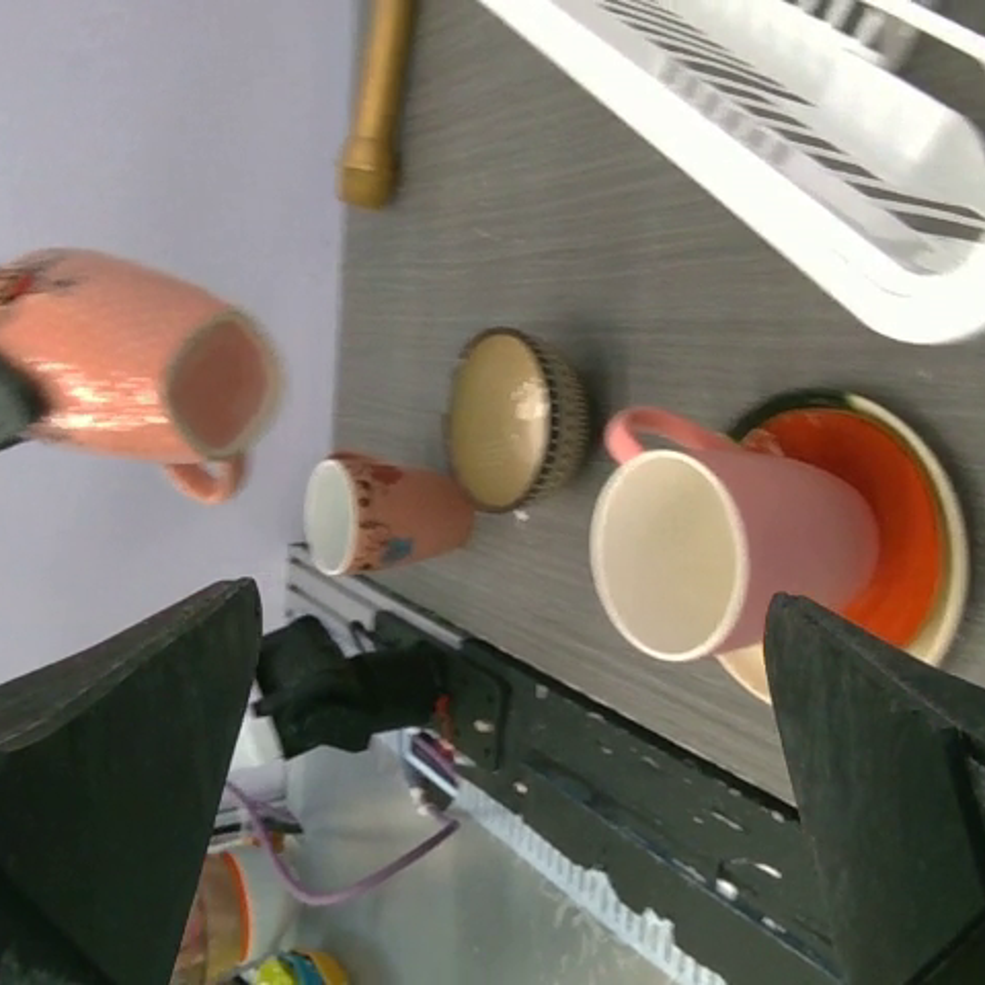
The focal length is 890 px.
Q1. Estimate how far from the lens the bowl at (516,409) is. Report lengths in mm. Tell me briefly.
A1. The distance from the camera to the bowl at (516,409) is 520 millimetres.

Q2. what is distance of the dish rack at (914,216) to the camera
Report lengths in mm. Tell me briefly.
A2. In this image, the depth of the dish rack at (914,216) is roughly 280 millimetres.

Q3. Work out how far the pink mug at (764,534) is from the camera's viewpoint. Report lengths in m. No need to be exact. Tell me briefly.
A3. The z-distance from the camera to the pink mug at (764,534) is 0.32 metres.

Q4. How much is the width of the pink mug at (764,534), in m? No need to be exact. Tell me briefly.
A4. A grasp on the pink mug at (764,534) requires a jaw opening of about 0.11 metres.

